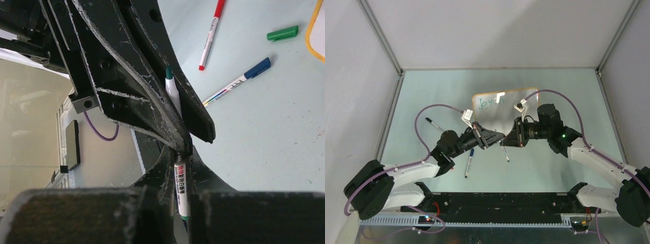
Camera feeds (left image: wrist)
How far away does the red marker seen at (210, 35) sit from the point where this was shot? 40.0 cm.
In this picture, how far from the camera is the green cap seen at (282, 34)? 30.6 cm.
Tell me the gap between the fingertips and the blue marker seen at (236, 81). 23.1 cm.
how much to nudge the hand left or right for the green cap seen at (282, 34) 14.2 cm right.
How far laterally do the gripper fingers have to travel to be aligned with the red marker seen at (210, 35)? 5.2 cm right.
